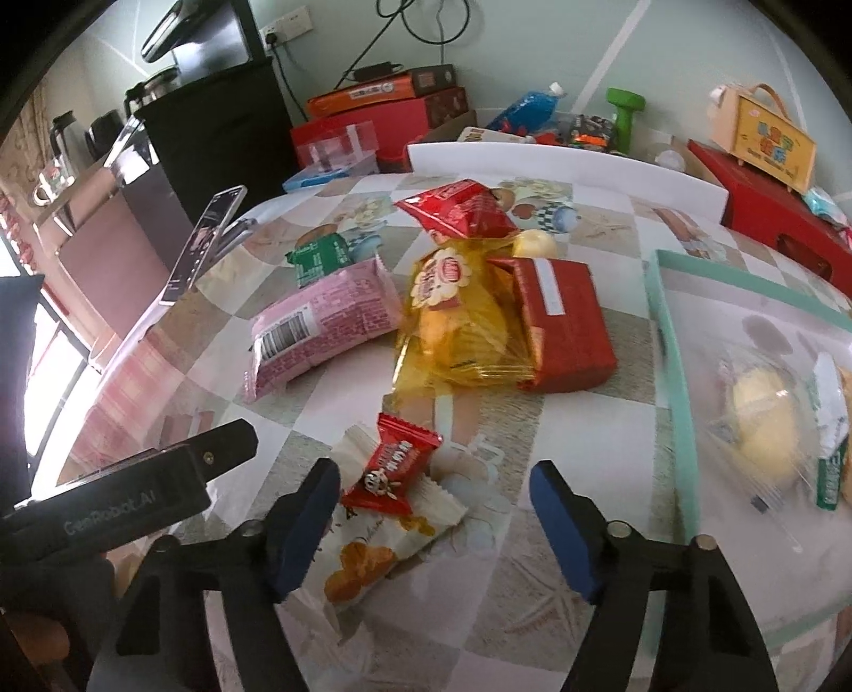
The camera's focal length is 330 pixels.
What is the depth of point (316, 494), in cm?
8.9
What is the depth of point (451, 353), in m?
0.142
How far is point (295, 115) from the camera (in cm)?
58.8
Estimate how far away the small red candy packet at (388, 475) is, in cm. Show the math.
True size ≈ 3.8 cm
Endpoints: (374, 510), (411, 423)
Apparent size = √((411 - 374)² + (510 - 423)²) = 95 px
Distance from the camera = focal length × true size / apparent size = 330 × 3.8 / 95 = 13.2 cm
